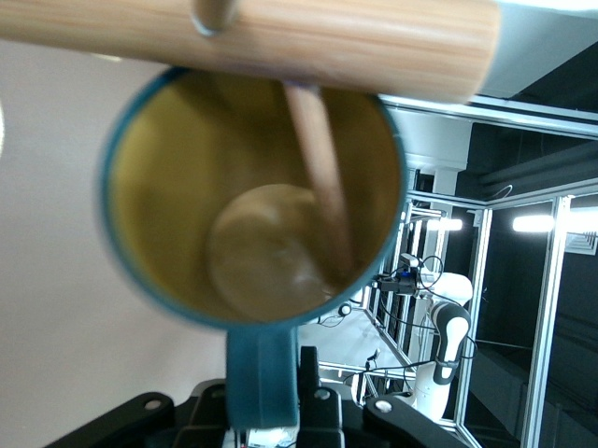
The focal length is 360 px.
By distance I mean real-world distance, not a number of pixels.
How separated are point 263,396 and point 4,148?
313mm

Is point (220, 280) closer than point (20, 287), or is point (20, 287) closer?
point (220, 280)

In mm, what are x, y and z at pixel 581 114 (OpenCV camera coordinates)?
(596, -243, 765)

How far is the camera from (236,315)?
12.9cm

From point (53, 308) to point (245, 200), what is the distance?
0.33m

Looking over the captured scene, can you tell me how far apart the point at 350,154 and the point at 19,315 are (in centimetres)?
36.0

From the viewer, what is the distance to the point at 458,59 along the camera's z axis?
0.09m

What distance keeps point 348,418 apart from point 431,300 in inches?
44.25

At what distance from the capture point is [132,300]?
543 mm

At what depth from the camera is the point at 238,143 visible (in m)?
0.13

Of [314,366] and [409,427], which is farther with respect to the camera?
[314,366]

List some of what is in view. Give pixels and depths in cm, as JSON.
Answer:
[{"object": "thin peg", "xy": [318, 168], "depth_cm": 10.5}, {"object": "thick post", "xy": [253, 38], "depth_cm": 8.5}]

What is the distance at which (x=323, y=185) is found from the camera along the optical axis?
108mm

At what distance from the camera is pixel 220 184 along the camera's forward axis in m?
0.14

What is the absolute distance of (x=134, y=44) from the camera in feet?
0.28

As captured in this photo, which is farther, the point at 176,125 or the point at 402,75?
the point at 176,125

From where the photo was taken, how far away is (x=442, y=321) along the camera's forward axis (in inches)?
42.55

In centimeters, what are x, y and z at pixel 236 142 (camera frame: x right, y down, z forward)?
(-2.4, -3.1, 13.1)
